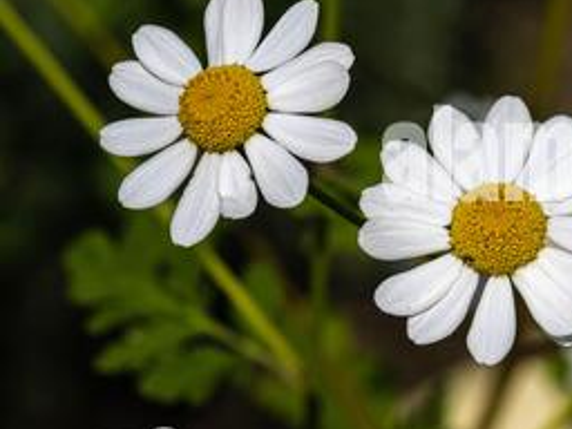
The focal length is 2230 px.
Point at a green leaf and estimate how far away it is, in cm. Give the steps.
Position in the image: (150, 311)
Opposite edges: (90, 233), (213, 392)
Apparent span = √((213 − 90)² + (392 − 233)²) = 201 px
True span ≈ 1.9 cm
Distance from the camera = focal length × true span ÷ apparent span = 2230 × 1.9 ÷ 201 = 21.1 cm
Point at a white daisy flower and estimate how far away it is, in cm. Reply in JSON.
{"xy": [497, 226], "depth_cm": 17.1}
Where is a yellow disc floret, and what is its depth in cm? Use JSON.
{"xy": [497, 229], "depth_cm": 17.1}
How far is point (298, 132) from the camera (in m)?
0.169
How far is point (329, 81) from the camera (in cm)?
16.4
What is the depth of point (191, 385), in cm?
20.7
